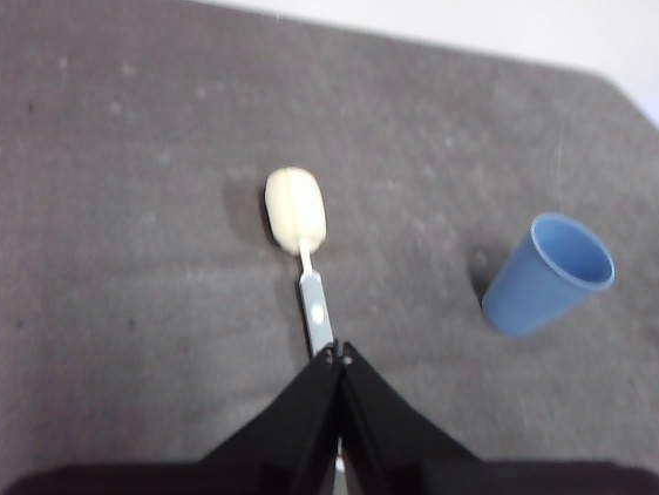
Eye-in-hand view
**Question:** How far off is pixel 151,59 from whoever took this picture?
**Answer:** 62.7 centimeters

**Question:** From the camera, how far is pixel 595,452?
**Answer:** 47.2 centimeters

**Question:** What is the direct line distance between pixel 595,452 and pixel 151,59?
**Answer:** 61.8 centimeters

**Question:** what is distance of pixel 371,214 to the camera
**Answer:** 58.2 centimeters

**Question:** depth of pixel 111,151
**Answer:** 51.2 centimeters

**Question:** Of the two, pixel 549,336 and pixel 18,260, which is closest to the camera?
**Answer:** pixel 18,260

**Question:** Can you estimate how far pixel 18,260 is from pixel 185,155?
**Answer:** 19.2 centimeters

